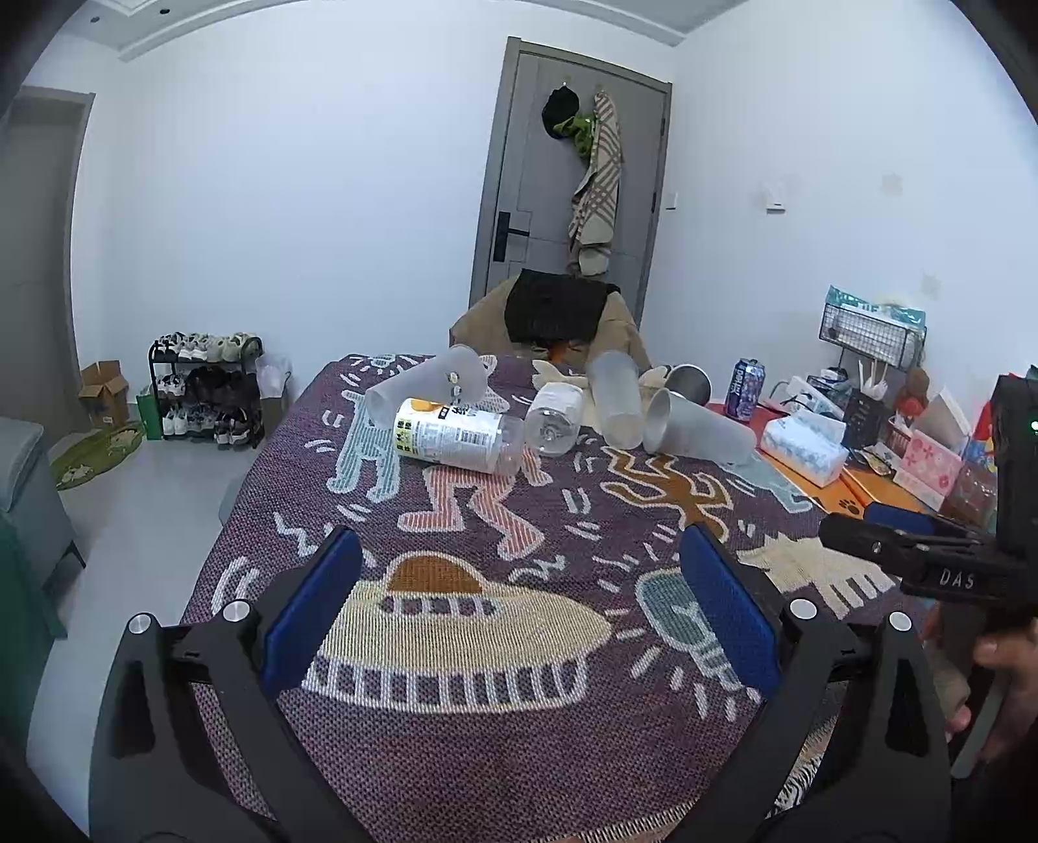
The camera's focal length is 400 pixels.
Prompt: Is the frosted cup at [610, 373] over 3 cm across?
Response: Yes

Prompt: Looking through the camera, how would the frosted cup at [610, 373] have to move, left/right, up/down and forward/back, to end up at the white bottle at [553, 417]? Round it.
Response: 10 cm to the left, 7 cm down and 14 cm back

